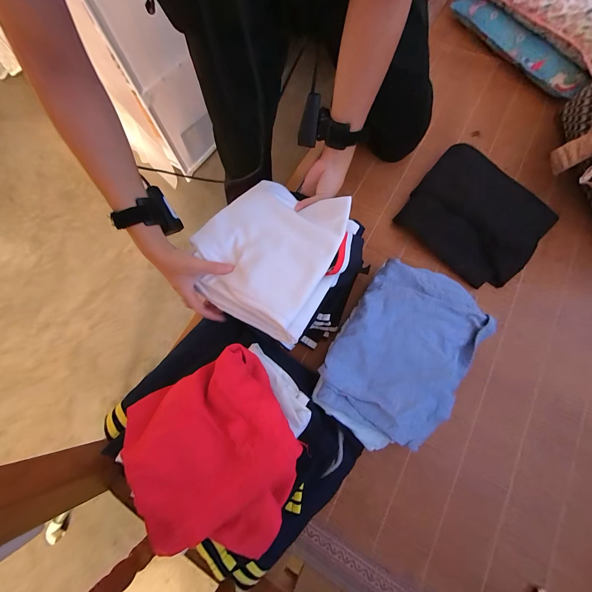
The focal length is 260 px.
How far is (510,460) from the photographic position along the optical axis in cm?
40.4

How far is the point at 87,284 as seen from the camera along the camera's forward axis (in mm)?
936

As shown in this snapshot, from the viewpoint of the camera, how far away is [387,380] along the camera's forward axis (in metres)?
0.377

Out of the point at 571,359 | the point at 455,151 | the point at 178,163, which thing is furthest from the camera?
the point at 178,163

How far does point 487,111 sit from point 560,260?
0.409 meters

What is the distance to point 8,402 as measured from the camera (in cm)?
83.6

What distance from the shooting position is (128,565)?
296mm

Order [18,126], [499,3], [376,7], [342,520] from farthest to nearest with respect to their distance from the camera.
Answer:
1. [18,126]
2. [499,3]
3. [342,520]
4. [376,7]

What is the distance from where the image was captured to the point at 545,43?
2.006 ft

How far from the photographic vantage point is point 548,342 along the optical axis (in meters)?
0.455

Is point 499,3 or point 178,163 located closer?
point 499,3

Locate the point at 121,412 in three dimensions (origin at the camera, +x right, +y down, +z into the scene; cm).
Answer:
(-26.4, 17.5, 39.7)

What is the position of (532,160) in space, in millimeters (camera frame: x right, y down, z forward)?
(531, -305, 592)

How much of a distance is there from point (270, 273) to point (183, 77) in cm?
88.2

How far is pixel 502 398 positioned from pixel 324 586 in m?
0.387

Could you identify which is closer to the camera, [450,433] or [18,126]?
[450,433]

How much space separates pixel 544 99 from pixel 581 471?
2.580 ft

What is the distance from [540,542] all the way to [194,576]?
31.01 inches

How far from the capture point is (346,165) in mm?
435

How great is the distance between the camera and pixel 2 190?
109.9 cm

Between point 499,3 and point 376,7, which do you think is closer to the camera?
point 376,7

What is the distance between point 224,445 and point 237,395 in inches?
2.02

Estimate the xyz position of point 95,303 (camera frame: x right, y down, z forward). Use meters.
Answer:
(-0.698, 0.027, 0.917)
